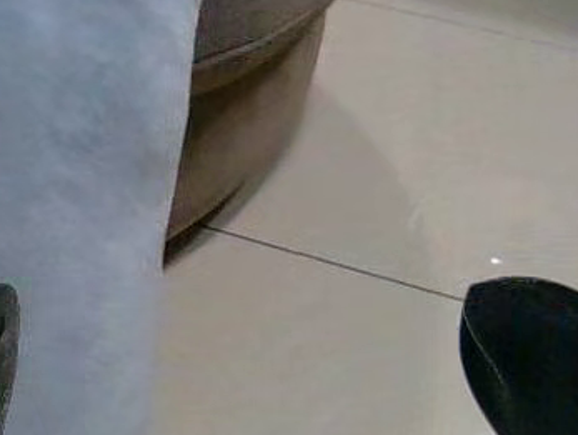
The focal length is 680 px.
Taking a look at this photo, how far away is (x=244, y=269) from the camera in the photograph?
57.4cm

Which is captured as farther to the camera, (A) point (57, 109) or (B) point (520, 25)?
(B) point (520, 25)

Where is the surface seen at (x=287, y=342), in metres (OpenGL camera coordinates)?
(-0.002, -0.098, -0.528)

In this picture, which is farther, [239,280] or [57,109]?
[239,280]

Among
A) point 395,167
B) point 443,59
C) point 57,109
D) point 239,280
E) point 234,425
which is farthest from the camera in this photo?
point 443,59

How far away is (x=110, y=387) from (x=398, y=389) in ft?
1.123

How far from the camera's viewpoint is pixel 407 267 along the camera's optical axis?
62.8 centimetres

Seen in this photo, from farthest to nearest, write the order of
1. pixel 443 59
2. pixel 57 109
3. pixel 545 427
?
1. pixel 443 59
2. pixel 57 109
3. pixel 545 427

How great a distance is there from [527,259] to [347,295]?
19.8 cm

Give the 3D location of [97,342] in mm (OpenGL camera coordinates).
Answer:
(-63, -41, -213)

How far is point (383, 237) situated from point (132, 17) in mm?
469

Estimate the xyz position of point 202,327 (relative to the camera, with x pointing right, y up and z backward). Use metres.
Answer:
(-0.067, -0.085, -0.511)

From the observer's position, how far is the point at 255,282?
566 mm

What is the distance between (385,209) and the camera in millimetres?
684

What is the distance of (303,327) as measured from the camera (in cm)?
54.4

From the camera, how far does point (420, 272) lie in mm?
628

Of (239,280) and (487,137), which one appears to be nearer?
(239,280)

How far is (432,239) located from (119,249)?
19.15 inches

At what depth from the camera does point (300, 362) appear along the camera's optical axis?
20.38 inches

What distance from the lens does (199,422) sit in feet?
1.480

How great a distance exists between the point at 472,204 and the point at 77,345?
575 mm

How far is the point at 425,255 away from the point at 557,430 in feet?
1.873

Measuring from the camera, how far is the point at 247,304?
0.544 m
